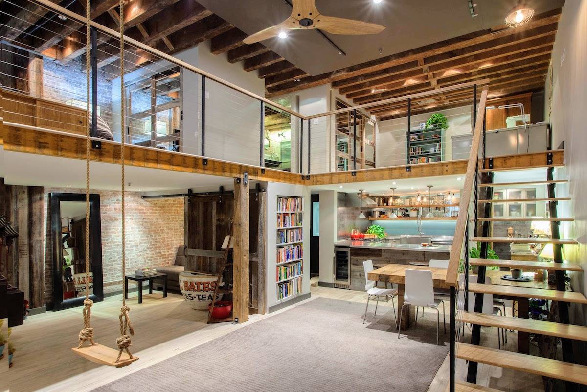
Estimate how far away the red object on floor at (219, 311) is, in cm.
515.6
